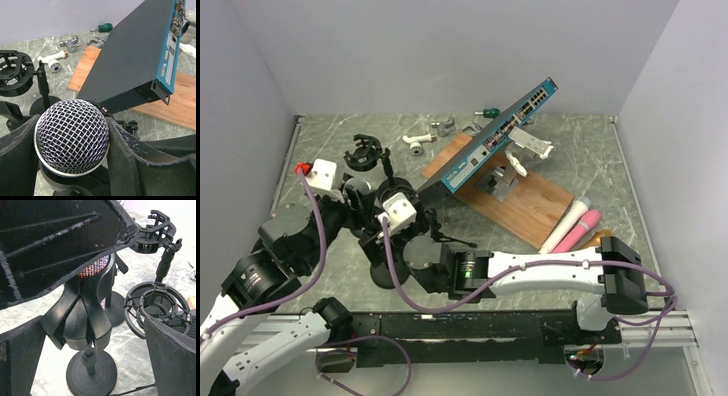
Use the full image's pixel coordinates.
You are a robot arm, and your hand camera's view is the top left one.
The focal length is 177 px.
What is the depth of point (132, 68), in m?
0.35
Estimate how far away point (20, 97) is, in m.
0.55
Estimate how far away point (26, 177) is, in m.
0.10
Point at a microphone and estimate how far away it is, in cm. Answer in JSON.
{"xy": [71, 136], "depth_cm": 11.0}
